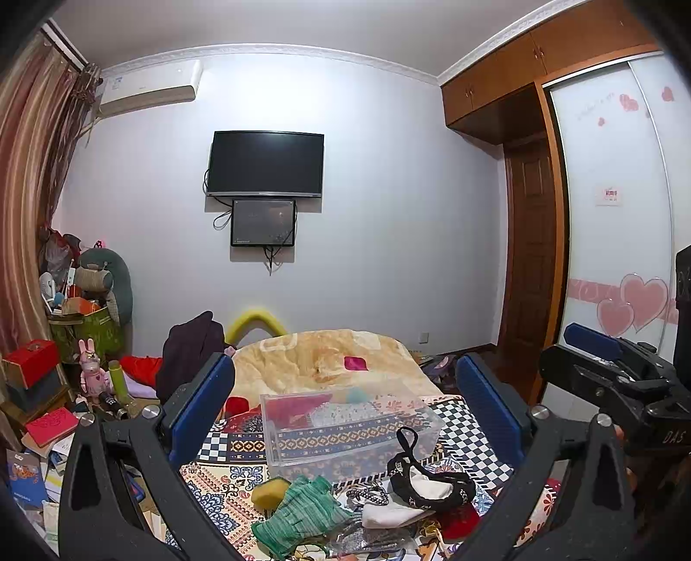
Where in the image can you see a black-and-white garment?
(426, 478)

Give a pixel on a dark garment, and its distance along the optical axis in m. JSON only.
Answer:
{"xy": [185, 355], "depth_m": 0.828}

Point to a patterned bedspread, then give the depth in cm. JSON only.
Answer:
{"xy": [467, 433], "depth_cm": 39.3}

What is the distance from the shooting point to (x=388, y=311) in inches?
76.33

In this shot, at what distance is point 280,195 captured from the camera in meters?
1.548

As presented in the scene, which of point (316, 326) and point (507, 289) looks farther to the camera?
point (507, 289)

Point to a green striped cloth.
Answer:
[298, 515]

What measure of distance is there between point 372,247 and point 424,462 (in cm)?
159.1

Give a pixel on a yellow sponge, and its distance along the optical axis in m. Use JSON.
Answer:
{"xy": [268, 491], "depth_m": 0.229}

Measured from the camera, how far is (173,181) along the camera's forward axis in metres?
1.393

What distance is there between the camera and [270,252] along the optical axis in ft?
5.401

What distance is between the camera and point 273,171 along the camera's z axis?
151.5 centimetres

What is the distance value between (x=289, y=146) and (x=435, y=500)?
176.9 centimetres

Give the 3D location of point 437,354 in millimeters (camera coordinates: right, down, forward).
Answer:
(790, 637, 2144)

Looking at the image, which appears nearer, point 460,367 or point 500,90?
point 460,367

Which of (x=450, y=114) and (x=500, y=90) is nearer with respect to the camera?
(x=500, y=90)

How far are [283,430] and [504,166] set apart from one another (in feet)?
8.925

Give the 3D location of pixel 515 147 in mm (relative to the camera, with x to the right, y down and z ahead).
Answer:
(1588, -1245, 1904)

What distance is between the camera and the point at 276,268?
1.671 meters

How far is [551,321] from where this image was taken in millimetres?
1130

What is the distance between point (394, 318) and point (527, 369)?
4.433ft

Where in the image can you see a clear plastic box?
(346, 426)

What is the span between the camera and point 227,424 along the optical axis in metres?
0.495
